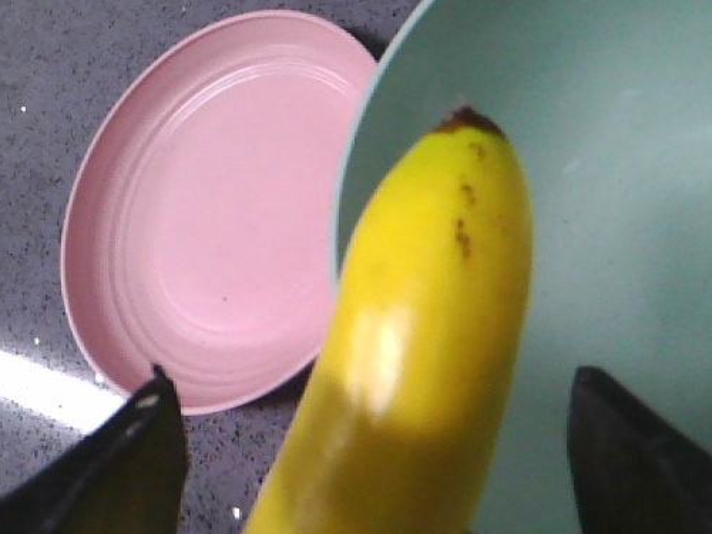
Input: Depth reading at the point at (x=231, y=212)?
Output: Looks like 354 mm.
Input: Let me know the depth of the point at (x=338, y=412).
Output: The point at (x=338, y=412) sits about 117 mm away.
Input: Find the distance between the point at (x=473, y=204) and the camera.
Output: The point at (x=473, y=204) sits about 120 mm away.
